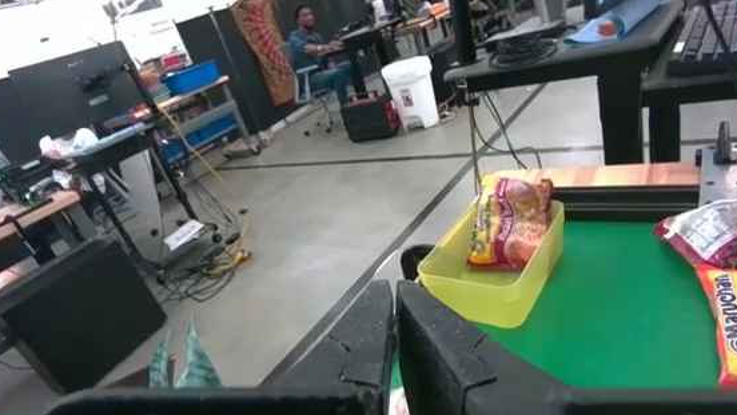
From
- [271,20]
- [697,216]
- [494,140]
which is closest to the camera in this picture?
[697,216]

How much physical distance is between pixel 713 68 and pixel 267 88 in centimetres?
552.1

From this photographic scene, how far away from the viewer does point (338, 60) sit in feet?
15.537

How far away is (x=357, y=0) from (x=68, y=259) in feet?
12.191

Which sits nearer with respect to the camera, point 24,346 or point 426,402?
point 426,402

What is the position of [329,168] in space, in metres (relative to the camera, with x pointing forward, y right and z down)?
(3.936, -0.363, -0.349)

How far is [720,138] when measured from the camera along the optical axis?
649mm

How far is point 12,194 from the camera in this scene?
2387mm

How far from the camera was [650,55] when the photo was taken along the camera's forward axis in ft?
2.793

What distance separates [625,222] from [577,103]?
3189 mm

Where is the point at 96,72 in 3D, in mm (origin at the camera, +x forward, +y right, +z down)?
(2665, -1709, -847)

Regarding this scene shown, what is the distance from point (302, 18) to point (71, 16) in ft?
7.535

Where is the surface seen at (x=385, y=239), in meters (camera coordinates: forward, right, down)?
(2.531, 0.093, 0.188)

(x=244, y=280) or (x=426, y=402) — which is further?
(x=244, y=280)

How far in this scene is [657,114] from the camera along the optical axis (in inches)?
36.36

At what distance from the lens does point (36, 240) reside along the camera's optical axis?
7.460 feet

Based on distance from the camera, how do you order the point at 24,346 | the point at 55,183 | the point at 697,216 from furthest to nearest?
the point at 55,183
the point at 24,346
the point at 697,216

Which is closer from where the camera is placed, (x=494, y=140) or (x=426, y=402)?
(x=426, y=402)

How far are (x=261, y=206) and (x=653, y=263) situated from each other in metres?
3.374

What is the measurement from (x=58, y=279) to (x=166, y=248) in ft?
3.837

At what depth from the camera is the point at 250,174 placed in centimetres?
461.0

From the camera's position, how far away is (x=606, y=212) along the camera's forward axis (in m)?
0.609

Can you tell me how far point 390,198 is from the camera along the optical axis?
2998 mm
